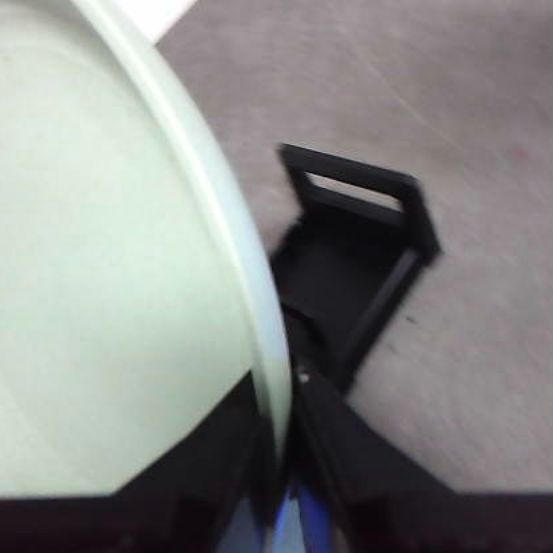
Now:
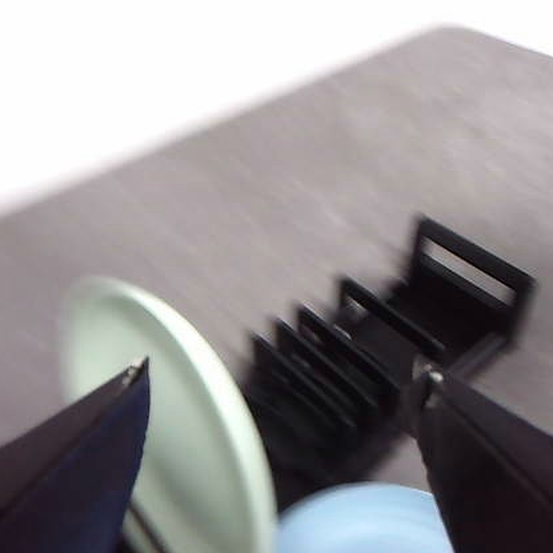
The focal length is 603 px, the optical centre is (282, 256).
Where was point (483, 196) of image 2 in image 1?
[385, 72]
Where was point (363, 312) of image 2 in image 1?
hidden
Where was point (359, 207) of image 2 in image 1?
[253, 145]
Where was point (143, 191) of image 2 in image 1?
hidden
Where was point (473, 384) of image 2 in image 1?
[400, 319]
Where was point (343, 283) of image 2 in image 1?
hidden
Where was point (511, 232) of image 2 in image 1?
[422, 105]
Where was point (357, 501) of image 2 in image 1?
hidden
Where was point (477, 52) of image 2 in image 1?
out of view
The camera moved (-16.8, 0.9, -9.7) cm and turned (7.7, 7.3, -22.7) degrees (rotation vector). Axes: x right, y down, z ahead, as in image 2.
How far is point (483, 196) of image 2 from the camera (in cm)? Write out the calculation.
Match in image 1: (385, 72)
Lens distortion: small
Corrected for the turn = (385, 72) rotated by (-7.7, -7.3, 22.7) degrees = (352, 195)
Disparity in x = 352 - 483 = -131 px
Pixels from centre = 352 - 282 = 70 px
Depth = (focal length * move right - pixels from centre * move ahead) / disparity = (603 * (-16.8) - 70 * (-9.7)) / (-131) = (-10130.4 - (-679)) / (-131) = -9451.4 / (-131) = 72.1 cm
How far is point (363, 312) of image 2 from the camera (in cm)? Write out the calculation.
Match in image 1: hidden, so can't triangulate
Depth ~ 54.1 cm
